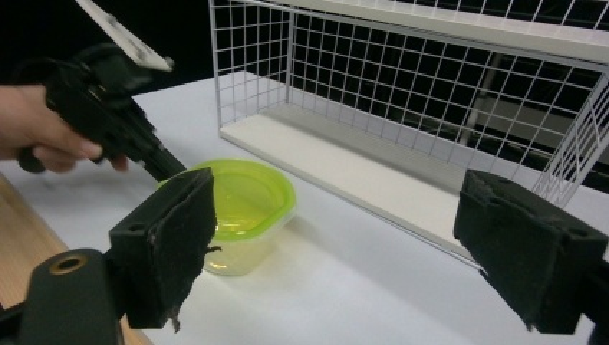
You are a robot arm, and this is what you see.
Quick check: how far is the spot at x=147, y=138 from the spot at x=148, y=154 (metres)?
0.017
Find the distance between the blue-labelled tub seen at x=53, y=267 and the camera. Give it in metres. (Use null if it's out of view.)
null
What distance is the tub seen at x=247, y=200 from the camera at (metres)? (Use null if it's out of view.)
0.306
